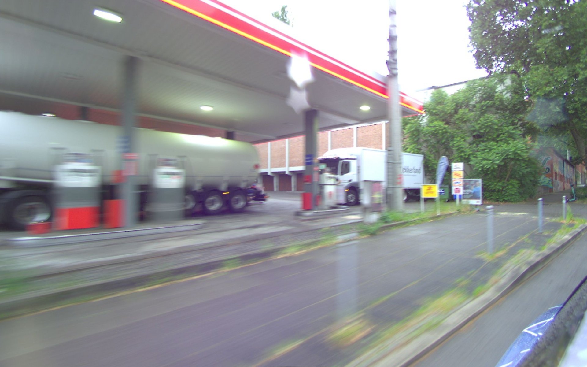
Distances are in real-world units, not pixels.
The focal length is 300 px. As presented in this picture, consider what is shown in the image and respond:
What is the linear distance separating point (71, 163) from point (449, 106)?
77.5 feet

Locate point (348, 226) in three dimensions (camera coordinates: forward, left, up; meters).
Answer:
(8.68, -1.67, -1.28)

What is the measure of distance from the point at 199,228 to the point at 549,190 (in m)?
38.0

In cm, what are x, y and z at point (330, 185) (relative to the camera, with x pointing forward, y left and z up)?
(1403, -188, -25)

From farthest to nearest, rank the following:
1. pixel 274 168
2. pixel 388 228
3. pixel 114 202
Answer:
1. pixel 274 168
2. pixel 388 228
3. pixel 114 202

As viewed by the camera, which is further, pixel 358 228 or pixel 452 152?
pixel 452 152

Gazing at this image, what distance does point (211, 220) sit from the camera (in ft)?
35.9

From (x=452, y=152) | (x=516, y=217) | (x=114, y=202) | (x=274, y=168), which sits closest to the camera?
(x=114, y=202)

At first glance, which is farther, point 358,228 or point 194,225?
point 194,225

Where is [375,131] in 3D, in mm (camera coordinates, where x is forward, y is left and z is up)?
(32948, -9320, 5068)

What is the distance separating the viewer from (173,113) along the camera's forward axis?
14867 millimetres

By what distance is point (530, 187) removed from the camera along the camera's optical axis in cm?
2259

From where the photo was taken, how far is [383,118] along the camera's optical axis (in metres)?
15.2

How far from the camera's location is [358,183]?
18.9m

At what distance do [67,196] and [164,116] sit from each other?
8.80 meters

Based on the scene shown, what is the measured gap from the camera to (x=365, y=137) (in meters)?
33.7

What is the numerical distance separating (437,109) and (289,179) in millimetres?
23285

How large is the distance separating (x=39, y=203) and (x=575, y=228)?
15.7 meters

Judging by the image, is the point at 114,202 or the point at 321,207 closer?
the point at 114,202

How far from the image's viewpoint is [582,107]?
1865 cm

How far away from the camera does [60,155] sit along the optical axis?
24.5 ft

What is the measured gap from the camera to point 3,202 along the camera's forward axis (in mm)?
8226

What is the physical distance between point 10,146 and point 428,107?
81.0ft
